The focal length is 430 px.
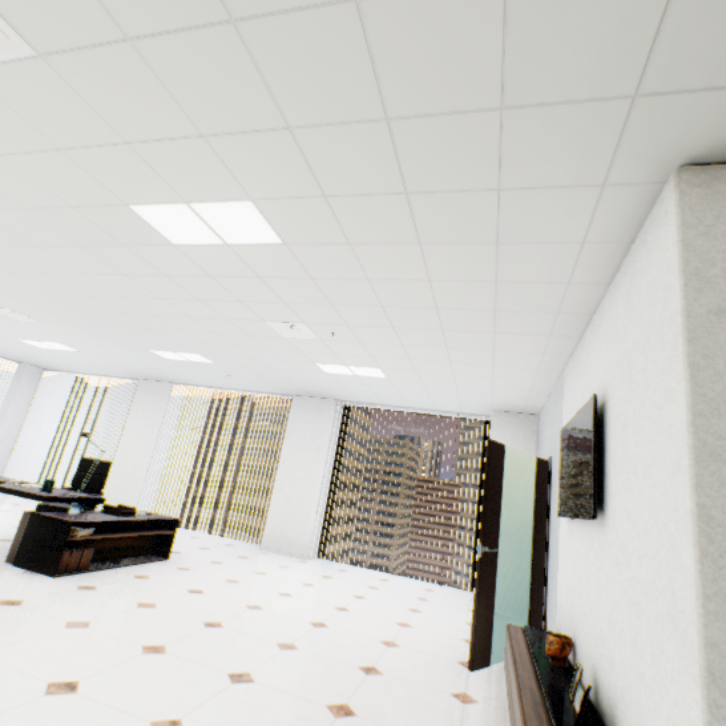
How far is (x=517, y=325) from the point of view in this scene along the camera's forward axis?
381 cm

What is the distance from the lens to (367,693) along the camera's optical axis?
306cm

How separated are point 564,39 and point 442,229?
123cm

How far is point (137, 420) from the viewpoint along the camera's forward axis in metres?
9.79

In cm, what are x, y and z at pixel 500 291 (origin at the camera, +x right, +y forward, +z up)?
(107, 329, 55)

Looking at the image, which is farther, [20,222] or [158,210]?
[20,222]

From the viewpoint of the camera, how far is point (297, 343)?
544 cm

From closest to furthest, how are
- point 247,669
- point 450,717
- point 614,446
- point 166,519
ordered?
point 614,446 < point 450,717 < point 247,669 < point 166,519

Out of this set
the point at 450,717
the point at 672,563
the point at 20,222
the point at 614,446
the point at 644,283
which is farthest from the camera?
the point at 20,222

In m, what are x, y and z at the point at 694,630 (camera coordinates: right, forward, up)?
(1.13, 1.42, -0.91)

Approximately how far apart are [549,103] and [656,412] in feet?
4.69

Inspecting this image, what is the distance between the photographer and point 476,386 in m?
5.96

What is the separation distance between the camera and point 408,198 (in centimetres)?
244

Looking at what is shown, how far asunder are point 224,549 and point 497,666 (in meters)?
5.10

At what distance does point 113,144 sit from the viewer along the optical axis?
2.43m

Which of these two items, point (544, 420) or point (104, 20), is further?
point (544, 420)

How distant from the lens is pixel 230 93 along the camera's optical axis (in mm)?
1963

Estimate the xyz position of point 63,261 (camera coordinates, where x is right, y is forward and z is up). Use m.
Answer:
(-2.88, 4.16, 0.98)

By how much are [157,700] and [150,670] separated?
1.30 ft

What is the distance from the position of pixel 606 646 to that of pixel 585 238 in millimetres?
2356

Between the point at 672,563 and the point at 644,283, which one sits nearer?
the point at 672,563

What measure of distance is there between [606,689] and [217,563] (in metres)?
5.49

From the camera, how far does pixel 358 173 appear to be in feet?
7.59
